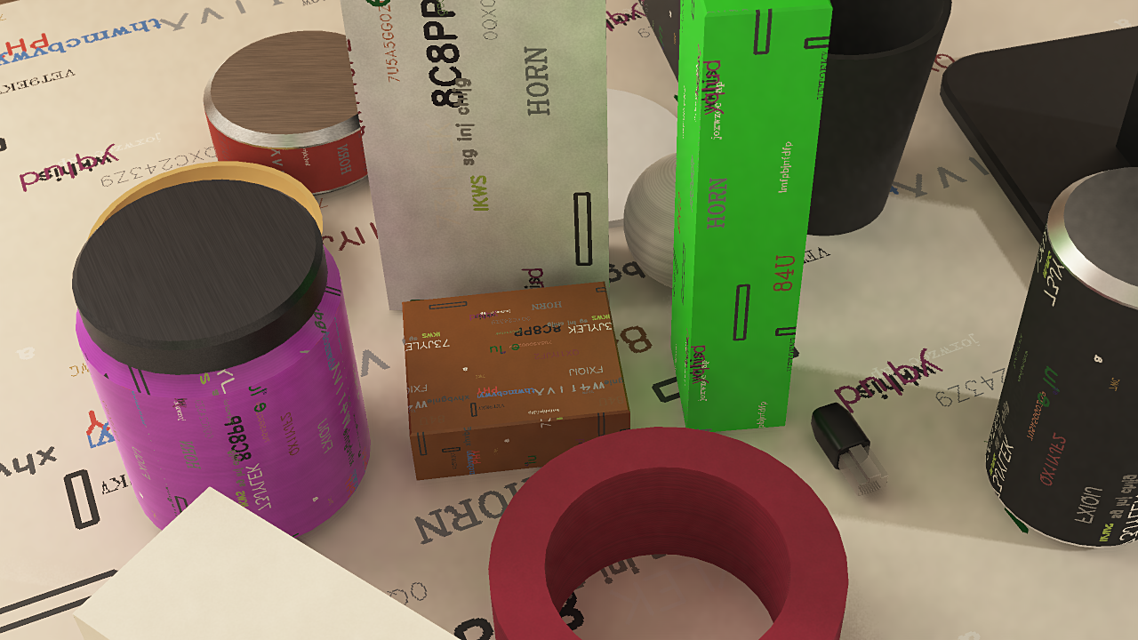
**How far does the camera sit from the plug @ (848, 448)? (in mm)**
Approx. 541 mm

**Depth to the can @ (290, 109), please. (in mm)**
Approx. 653 mm

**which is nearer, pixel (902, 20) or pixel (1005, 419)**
Pixel (1005, 419)

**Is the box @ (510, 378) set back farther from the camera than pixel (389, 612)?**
Yep

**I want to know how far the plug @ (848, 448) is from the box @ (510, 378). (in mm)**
Approx. 125 mm

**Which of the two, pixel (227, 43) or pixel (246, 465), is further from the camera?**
Pixel (227, 43)

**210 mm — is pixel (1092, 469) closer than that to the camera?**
Nope

